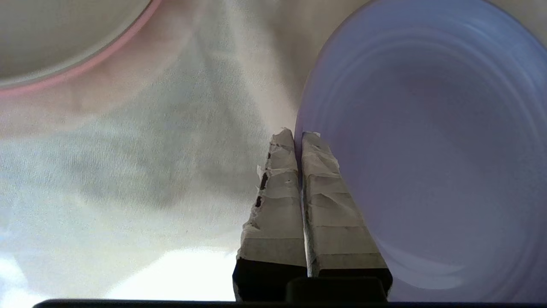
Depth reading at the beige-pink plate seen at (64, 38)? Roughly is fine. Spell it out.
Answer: thirteen centimetres
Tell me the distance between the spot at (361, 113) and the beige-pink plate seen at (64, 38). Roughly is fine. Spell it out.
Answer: sixteen centimetres
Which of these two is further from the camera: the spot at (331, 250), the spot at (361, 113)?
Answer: the spot at (361, 113)
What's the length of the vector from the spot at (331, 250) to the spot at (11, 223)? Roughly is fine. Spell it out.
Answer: nineteen centimetres
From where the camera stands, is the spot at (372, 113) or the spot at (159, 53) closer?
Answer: the spot at (159, 53)
